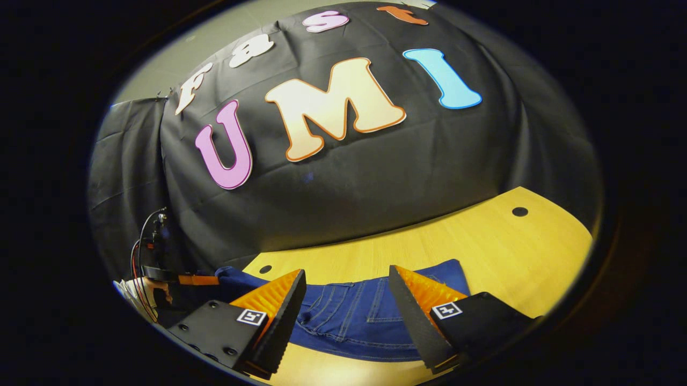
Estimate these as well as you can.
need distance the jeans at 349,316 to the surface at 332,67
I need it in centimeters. 71
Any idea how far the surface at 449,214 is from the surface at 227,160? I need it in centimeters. 79
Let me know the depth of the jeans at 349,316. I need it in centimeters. 23
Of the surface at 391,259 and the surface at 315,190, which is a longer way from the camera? surface at 315,190
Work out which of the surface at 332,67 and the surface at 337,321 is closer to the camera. surface at 337,321
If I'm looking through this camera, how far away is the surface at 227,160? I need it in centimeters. 50
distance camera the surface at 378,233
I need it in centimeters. 55
